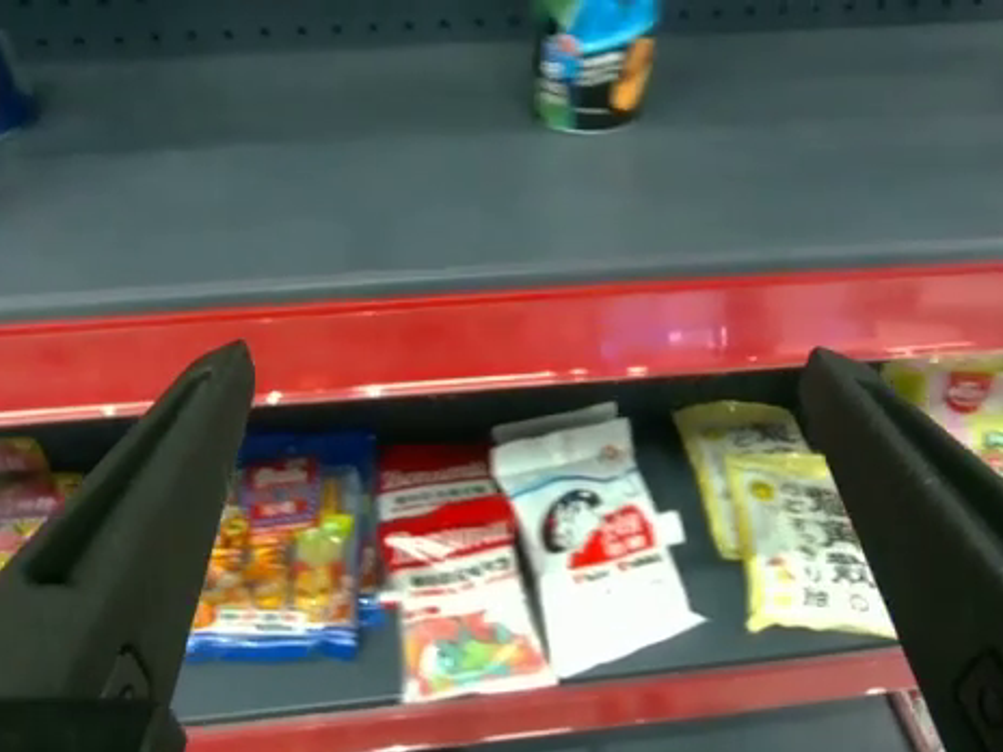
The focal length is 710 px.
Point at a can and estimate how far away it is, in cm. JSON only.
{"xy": [593, 52], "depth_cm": 36.2}
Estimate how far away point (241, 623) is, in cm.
59.3
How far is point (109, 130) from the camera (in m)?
0.41
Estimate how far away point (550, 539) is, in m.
0.64
